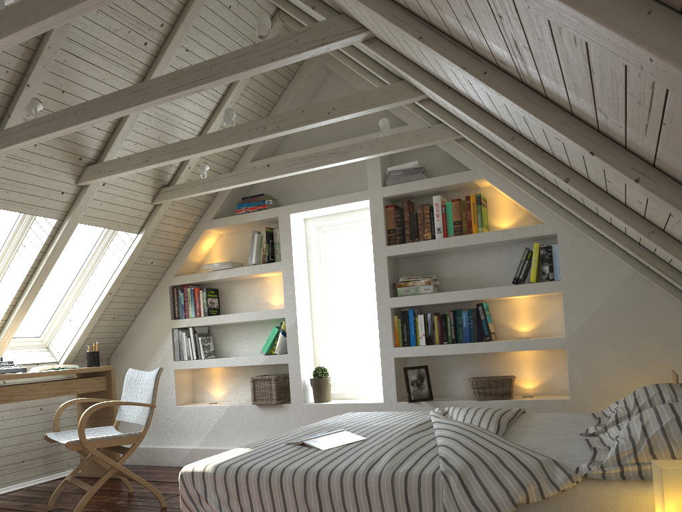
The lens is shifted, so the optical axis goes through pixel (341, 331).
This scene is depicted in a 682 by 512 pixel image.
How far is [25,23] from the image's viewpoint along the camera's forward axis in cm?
177

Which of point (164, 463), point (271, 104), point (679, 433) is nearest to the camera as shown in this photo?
point (679, 433)

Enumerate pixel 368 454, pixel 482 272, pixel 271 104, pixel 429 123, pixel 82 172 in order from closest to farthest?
pixel 368 454 < pixel 429 123 < pixel 82 172 < pixel 482 272 < pixel 271 104

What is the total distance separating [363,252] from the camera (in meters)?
4.23

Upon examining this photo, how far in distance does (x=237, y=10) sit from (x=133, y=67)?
2.30 ft

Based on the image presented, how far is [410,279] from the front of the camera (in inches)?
145

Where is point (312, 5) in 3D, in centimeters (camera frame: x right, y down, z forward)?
(-10, -116, 208)

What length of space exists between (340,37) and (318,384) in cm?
245

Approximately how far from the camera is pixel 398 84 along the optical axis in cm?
252

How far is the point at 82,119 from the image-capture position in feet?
8.25

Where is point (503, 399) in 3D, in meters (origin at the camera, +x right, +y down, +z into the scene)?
(0.97, 0.40, 3.49)

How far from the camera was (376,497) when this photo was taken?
5.88 feet

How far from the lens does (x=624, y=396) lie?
3181 mm

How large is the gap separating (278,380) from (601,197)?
2.86 metres

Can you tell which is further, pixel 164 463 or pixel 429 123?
pixel 164 463

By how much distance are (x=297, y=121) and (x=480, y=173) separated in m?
1.29

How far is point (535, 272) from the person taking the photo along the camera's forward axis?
11.2ft

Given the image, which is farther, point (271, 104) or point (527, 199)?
point (271, 104)

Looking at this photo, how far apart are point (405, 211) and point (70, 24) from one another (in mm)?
2062

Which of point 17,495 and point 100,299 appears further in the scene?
point 100,299

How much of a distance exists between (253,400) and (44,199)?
6.05 feet

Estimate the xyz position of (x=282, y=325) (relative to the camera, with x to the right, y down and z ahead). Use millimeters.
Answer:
(-413, -46, 4147)

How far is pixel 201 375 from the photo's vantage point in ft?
15.4
